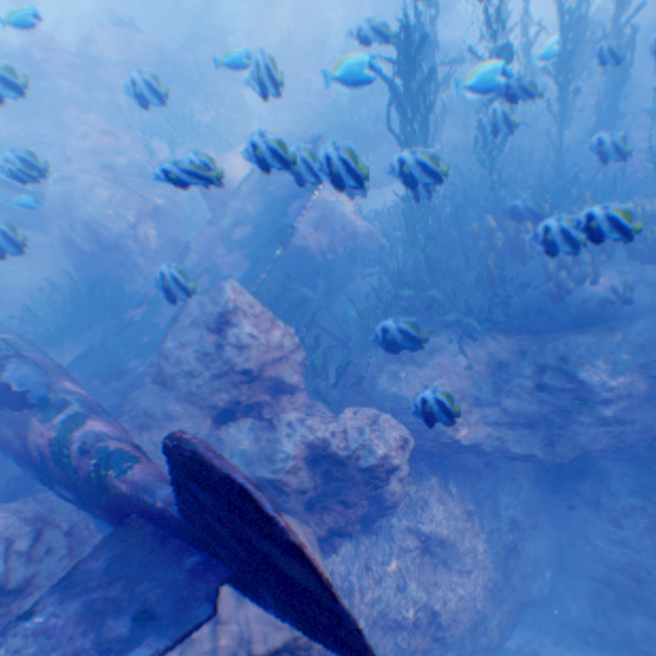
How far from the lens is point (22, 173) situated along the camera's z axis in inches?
385

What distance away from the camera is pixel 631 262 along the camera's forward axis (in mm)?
11437

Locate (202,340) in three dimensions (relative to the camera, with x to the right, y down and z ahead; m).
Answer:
(-1.49, 0.22, 8.68)

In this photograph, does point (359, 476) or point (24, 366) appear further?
point (24, 366)

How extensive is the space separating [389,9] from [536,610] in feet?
84.6

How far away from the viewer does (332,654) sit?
8426 mm

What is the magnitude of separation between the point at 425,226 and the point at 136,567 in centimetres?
901

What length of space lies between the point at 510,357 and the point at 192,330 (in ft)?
16.9

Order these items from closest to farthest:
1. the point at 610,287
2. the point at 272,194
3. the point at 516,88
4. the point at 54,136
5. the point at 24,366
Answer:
the point at 24,366, the point at 516,88, the point at 610,287, the point at 272,194, the point at 54,136

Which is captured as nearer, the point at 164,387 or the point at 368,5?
the point at 164,387

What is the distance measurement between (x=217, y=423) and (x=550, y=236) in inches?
184

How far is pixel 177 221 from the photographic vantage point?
15.6 meters

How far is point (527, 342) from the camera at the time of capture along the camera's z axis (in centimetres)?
1103

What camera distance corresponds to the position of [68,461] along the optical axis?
273 inches

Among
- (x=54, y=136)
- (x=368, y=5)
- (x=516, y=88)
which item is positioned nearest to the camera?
(x=516, y=88)

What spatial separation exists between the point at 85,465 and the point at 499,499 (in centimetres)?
674

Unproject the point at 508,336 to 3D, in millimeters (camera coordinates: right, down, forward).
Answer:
(3098, 176, 11362)

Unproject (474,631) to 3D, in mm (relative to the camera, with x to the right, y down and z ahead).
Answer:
(2346, 4866, 10098)

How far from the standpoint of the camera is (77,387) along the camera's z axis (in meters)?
8.66

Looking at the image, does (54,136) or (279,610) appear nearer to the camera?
(279,610)

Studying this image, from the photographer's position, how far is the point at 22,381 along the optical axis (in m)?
8.15

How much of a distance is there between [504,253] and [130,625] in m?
9.53

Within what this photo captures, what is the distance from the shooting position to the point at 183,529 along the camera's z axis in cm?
536
